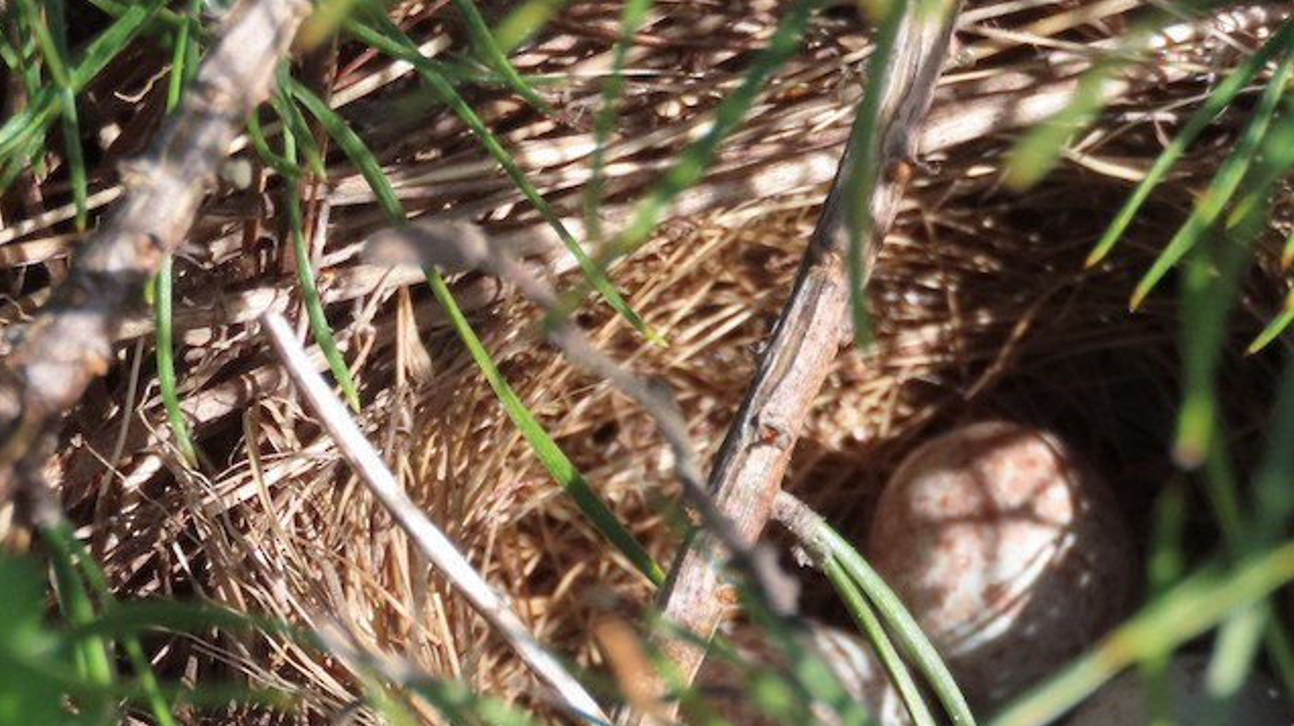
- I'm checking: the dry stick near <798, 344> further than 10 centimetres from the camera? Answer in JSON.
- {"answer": true}
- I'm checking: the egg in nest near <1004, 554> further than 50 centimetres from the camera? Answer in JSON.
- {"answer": false}
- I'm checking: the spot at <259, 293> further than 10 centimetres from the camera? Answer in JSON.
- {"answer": true}
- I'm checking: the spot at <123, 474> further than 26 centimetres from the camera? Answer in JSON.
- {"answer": false}
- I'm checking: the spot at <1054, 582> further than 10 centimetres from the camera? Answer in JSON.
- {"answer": true}
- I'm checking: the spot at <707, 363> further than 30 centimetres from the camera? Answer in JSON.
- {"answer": false}
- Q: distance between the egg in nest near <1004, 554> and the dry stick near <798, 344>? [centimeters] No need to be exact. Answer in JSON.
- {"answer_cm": 5}
